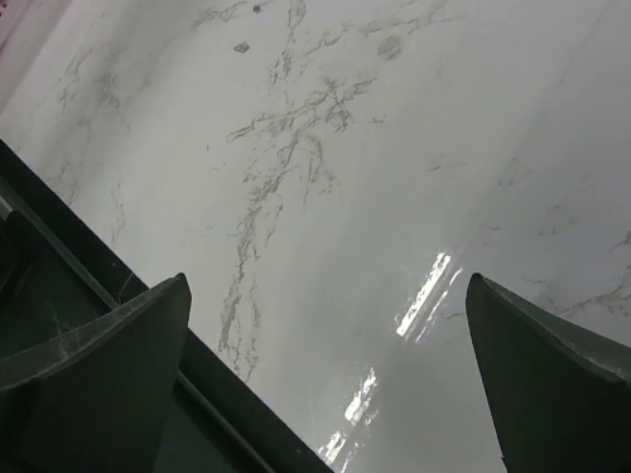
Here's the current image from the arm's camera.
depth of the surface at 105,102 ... 32.8 cm
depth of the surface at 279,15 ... 27.1 cm
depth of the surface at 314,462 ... 20.2 cm
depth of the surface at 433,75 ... 21.6 cm
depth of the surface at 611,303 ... 16.3 cm
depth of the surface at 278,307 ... 22.6 cm
